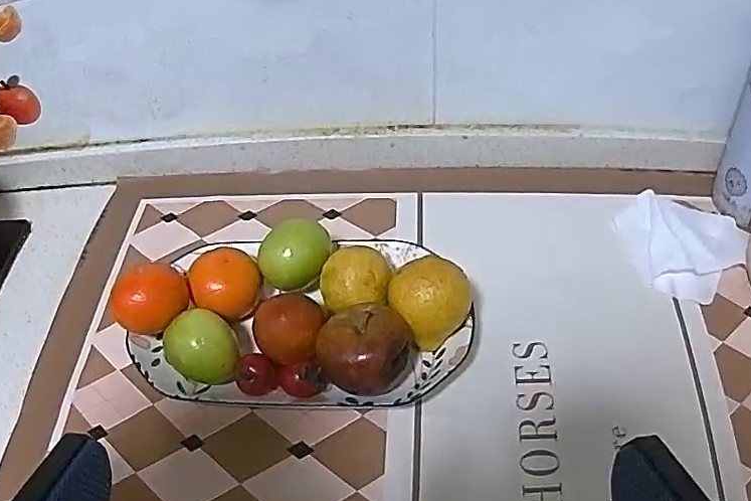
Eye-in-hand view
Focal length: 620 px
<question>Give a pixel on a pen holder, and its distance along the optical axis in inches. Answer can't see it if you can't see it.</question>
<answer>can't see it</answer>
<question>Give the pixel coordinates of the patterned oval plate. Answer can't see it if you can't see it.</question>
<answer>(447, 365)</answer>
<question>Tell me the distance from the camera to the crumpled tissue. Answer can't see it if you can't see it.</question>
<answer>20.1 in.</answer>
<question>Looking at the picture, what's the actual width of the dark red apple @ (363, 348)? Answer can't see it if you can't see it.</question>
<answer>2.6 in.</answer>
